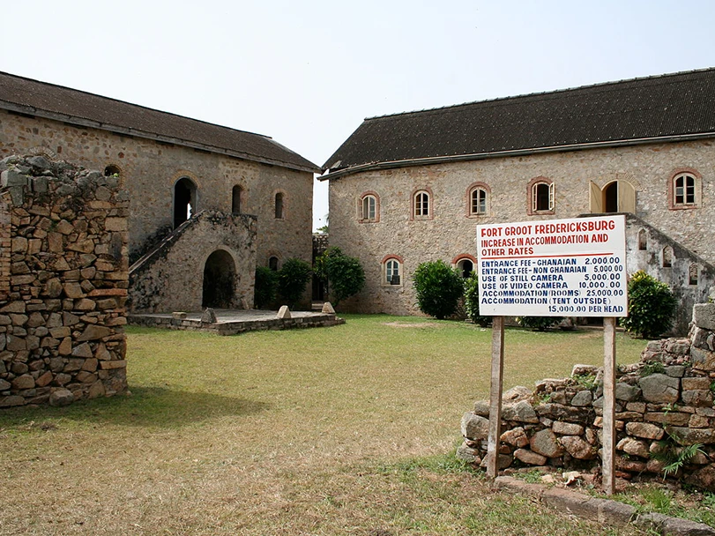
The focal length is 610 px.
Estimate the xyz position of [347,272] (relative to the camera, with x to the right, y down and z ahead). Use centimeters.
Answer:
(-41, 20, 2570)

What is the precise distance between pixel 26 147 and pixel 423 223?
1447 cm

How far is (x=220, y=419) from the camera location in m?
7.62

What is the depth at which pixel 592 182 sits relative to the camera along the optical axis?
2149cm

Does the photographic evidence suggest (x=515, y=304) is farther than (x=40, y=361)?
No

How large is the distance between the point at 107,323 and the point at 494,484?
602cm

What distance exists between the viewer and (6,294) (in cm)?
784

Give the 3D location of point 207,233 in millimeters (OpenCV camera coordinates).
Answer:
(-5214, -1212, 21225)

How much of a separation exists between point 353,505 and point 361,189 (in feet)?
74.0

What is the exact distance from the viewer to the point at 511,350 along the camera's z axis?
14.3 m

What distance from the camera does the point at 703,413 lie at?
16.5 ft

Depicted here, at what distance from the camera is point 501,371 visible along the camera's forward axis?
18.2 ft

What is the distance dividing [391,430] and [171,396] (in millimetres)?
3588

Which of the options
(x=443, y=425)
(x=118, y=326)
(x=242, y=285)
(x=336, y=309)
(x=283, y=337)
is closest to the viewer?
(x=443, y=425)

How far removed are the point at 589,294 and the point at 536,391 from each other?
3.86 ft

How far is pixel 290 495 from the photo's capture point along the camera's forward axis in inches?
196

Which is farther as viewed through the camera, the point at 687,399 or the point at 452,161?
the point at 452,161

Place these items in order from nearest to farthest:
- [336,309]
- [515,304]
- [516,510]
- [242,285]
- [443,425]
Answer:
[516,510]
[515,304]
[443,425]
[242,285]
[336,309]

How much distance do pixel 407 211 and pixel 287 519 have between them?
70.7ft

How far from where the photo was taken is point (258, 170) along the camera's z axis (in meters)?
26.5

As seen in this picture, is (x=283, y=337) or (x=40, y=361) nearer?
(x=40, y=361)

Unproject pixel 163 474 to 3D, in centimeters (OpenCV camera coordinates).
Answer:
(-176, 188, 554)

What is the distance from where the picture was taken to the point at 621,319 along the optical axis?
1795 centimetres
